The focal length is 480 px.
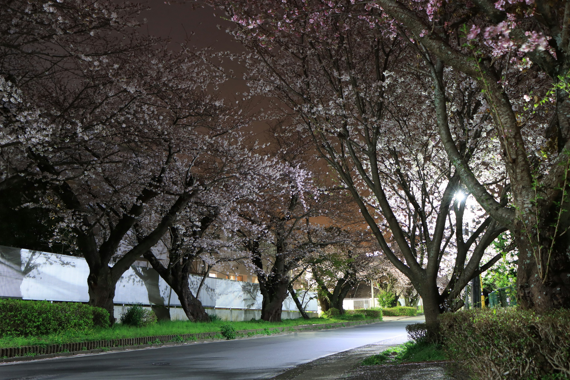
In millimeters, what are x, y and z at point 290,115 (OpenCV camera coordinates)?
(145, -1971, 12589)

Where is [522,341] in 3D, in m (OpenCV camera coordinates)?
(1.95, 1.25, 3.91)

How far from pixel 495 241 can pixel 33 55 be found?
14.6 metres

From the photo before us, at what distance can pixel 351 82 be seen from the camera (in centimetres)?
1048

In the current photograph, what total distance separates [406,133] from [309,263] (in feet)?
67.4

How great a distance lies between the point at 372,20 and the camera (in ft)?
32.0

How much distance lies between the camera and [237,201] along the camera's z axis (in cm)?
2605

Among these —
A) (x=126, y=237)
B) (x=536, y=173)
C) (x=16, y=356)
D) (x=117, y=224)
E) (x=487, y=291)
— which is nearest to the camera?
(x=536, y=173)

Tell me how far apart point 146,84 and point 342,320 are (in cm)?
2539

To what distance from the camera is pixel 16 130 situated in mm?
12485

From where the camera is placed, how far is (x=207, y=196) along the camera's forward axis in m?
20.7

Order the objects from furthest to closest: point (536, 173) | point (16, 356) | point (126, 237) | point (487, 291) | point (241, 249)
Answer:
point (241, 249)
point (126, 237)
point (487, 291)
point (16, 356)
point (536, 173)

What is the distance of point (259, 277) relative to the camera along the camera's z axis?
1161 inches

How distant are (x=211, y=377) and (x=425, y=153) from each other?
7631 millimetres

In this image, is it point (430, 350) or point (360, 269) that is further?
point (360, 269)

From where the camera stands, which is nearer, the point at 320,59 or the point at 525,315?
the point at 525,315

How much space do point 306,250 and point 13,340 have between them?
1916 cm

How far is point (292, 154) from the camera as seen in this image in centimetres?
2811

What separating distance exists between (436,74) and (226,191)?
49.8 feet

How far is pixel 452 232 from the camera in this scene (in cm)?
1173

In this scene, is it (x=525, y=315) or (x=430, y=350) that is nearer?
(x=525, y=315)

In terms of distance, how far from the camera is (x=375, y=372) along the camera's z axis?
7.11 metres

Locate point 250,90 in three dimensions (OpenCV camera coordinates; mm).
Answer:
(-898, -2614, 12528)
